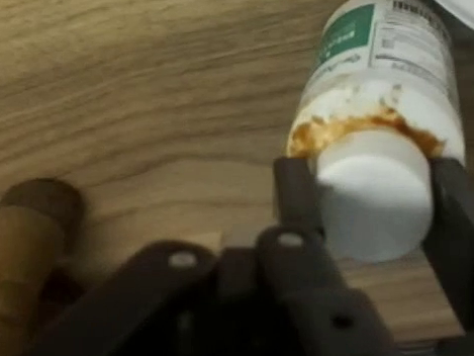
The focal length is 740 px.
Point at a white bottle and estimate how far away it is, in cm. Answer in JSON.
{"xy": [378, 118], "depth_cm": 16.9}
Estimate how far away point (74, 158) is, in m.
0.281
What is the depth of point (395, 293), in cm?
28.7
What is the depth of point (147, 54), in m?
0.258
